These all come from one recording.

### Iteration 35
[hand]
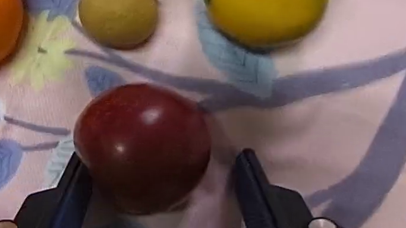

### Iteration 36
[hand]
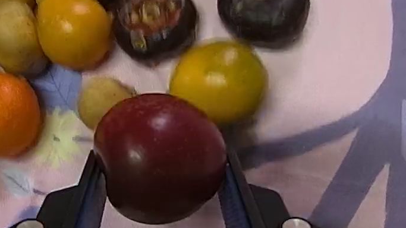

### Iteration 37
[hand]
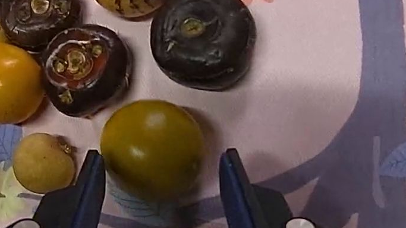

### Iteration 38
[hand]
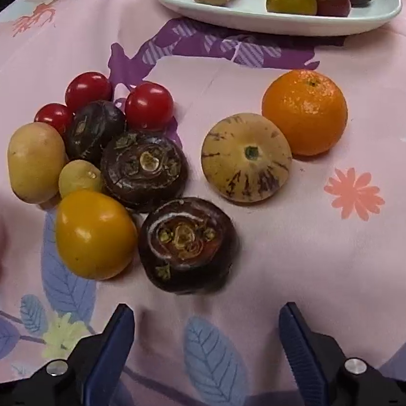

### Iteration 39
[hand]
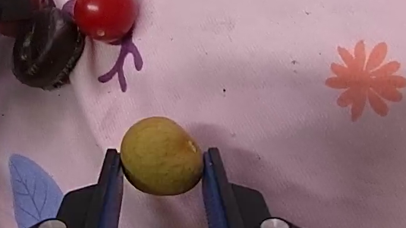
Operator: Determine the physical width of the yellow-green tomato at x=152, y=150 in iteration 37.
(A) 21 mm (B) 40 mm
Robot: B
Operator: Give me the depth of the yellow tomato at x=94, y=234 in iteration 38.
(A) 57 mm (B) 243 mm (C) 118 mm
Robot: C
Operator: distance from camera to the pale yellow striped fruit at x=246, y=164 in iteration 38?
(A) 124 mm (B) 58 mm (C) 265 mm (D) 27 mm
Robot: A
